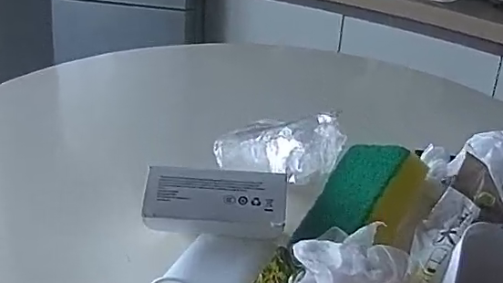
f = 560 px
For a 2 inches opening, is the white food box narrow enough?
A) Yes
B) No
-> A
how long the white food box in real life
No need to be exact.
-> 3 inches
